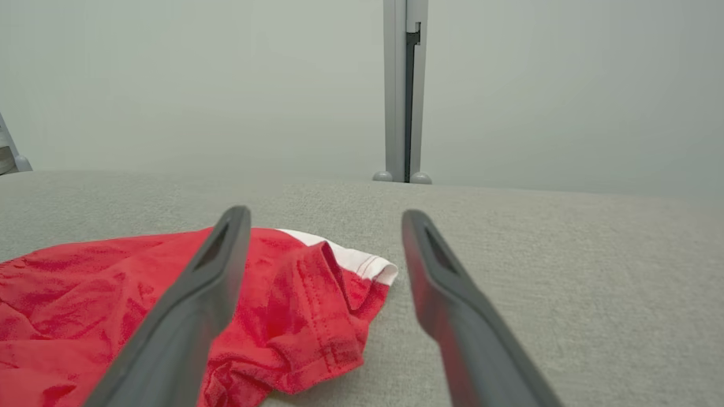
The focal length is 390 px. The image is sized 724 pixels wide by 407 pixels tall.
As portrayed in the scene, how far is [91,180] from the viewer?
1.552 ft

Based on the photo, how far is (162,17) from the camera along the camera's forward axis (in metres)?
0.666

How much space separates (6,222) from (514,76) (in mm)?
687

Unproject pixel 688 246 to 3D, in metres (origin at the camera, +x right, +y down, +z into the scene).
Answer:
(0.252, 0.033, 0.310)

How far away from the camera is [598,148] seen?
630mm

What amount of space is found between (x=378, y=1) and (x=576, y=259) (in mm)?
478

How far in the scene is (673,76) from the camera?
560 mm

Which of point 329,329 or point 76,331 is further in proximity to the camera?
point 76,331

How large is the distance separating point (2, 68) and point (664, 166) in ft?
4.362

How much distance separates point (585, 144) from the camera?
63.1 centimetres

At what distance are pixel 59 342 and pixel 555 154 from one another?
67.9 centimetres

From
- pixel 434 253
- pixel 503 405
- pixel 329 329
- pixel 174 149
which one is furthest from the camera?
pixel 174 149

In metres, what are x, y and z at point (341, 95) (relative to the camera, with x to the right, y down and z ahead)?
(-0.037, -0.190, 0.672)

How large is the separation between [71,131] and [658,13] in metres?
1.128

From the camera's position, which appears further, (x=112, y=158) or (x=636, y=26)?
(x=112, y=158)

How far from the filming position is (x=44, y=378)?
0.561 feet

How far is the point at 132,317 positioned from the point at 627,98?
68.0cm

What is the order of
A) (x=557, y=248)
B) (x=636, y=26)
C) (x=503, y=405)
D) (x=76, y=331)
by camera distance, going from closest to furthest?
(x=503, y=405) < (x=76, y=331) < (x=557, y=248) < (x=636, y=26)

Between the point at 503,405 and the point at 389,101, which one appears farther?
the point at 389,101

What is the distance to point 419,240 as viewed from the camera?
9.4 centimetres

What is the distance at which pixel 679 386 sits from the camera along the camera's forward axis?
0.668ft

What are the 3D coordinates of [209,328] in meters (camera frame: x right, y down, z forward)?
(-0.031, 0.025, 0.075)

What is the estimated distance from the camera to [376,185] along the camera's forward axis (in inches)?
16.80
